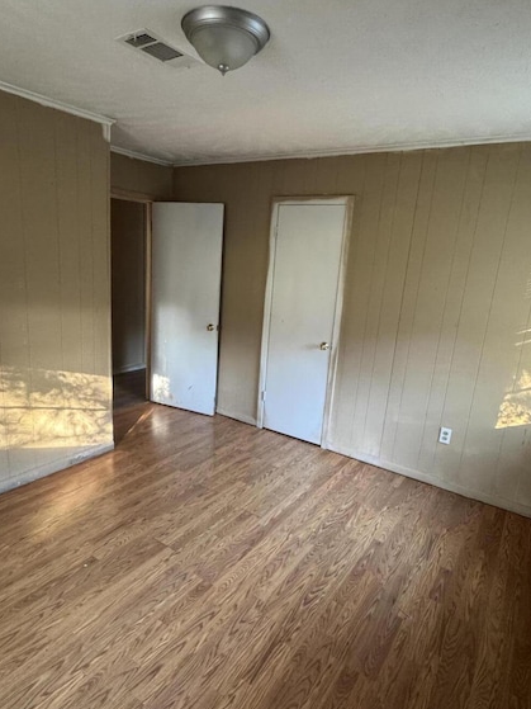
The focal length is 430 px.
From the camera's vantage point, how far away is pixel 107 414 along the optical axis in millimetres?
3243

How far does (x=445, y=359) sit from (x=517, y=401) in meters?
0.51

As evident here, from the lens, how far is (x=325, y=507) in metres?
2.78

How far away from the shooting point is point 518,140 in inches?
102

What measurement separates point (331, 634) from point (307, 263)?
256 cm

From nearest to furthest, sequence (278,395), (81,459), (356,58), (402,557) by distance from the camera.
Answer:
(356,58)
(402,557)
(81,459)
(278,395)

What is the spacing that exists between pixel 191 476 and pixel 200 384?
1298 millimetres

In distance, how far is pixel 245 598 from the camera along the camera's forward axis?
6.53 feet

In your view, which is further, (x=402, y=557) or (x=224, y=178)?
(x=224, y=178)

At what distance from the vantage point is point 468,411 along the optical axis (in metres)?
2.95

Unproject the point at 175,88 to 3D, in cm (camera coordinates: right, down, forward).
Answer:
(-45, -133, 212)

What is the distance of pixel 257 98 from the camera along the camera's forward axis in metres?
2.19

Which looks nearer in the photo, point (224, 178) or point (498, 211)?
point (498, 211)

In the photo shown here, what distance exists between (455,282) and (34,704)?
3.04 metres

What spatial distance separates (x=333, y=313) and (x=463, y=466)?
1448 mm

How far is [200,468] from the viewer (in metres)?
3.15

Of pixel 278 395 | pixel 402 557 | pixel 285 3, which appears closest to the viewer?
pixel 285 3

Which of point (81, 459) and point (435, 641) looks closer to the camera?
point (435, 641)

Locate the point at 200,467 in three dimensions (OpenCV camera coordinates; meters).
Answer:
(-0.49, 0.85, 3.17)

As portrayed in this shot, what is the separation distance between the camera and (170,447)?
137 inches

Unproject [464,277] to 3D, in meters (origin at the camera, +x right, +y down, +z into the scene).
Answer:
(1.31, -0.51, 2.85)

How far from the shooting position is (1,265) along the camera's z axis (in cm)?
243

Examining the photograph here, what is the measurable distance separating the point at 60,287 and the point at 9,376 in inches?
25.2
